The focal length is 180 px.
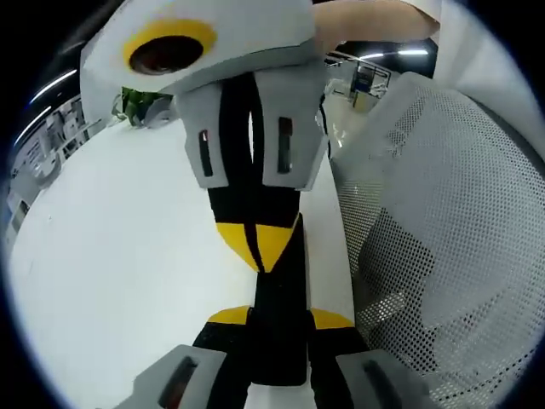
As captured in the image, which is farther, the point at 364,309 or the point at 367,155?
the point at 367,155

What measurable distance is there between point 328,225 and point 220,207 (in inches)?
4.75

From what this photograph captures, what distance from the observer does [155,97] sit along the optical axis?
0.371 meters

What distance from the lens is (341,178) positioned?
257 mm

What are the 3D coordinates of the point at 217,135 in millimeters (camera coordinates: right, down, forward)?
(-35, -44, 86)

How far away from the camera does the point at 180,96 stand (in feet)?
0.232

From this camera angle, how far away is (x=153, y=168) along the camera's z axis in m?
0.244

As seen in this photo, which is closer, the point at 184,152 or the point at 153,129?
the point at 184,152

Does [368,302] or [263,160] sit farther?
[368,302]

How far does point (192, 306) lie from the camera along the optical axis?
12.1 centimetres

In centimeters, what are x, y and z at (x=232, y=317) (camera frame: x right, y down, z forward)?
(-2.7, 5.5, 8.6)

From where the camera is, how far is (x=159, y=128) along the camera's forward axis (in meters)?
0.384

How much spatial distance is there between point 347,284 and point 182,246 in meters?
0.160

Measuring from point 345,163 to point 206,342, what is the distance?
0.278 m

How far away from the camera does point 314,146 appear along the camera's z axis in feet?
0.255

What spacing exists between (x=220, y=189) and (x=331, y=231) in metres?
0.124

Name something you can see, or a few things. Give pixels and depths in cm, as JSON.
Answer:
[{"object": "slim black remote control", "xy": [279, 294], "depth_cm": 11.9}]

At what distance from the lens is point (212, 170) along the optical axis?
10.0 centimetres
